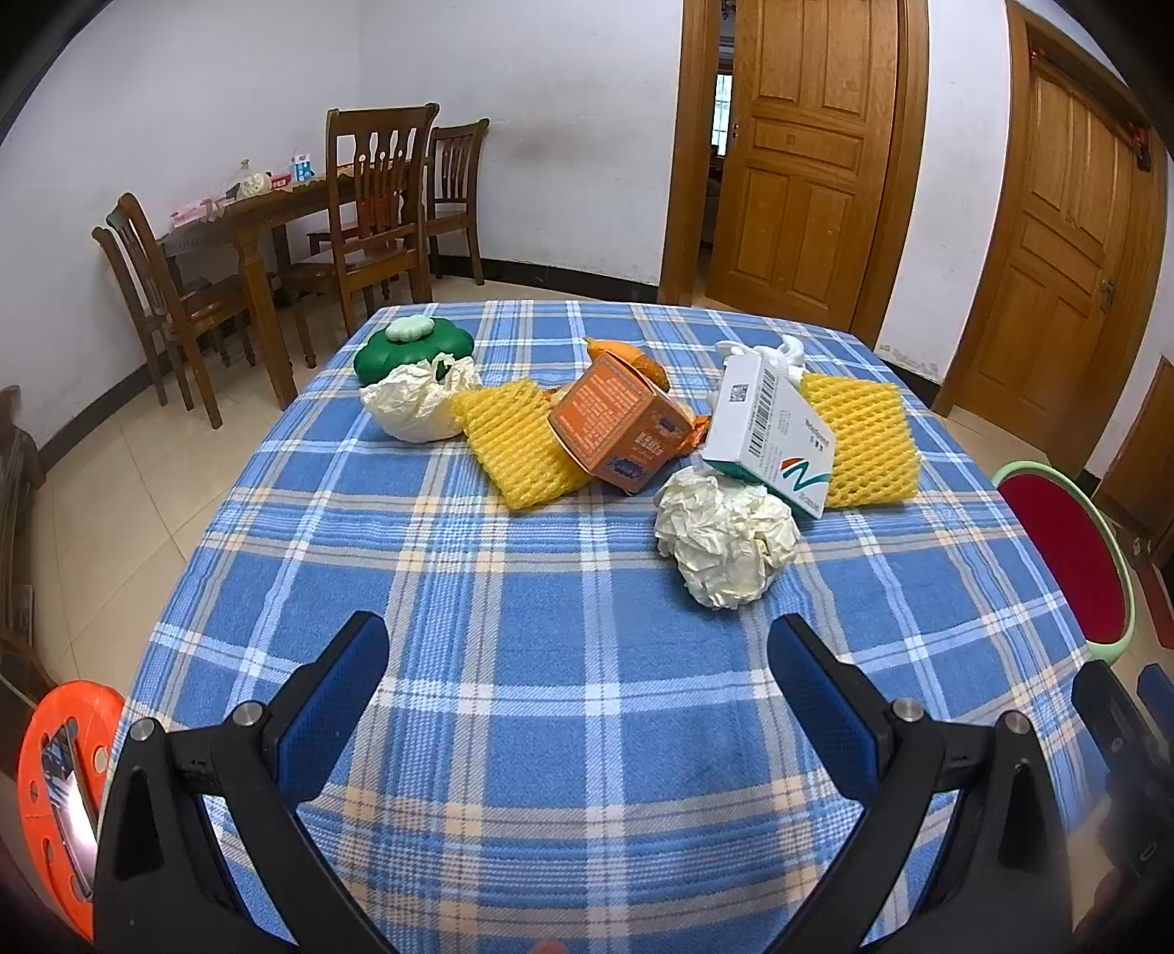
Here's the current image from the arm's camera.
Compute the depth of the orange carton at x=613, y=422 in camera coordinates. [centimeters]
20.1
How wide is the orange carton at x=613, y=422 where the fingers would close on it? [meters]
0.059
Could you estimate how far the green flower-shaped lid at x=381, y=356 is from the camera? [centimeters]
30.3
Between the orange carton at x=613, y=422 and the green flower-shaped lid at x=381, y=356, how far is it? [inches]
8.0
